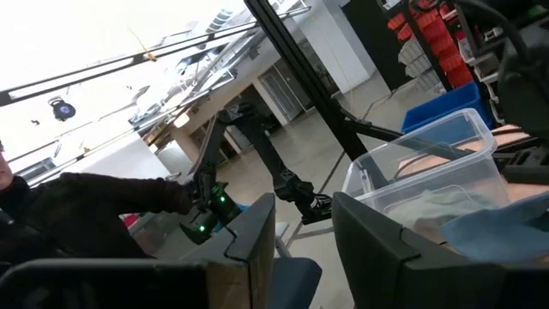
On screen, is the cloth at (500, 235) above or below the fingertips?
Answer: below
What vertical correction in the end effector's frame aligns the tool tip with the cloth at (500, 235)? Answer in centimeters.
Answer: down: 18.0
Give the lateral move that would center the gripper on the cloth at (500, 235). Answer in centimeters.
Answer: right: 30.1
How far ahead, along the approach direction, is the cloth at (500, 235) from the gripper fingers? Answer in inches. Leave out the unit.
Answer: 8.7
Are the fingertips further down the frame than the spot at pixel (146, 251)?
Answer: no
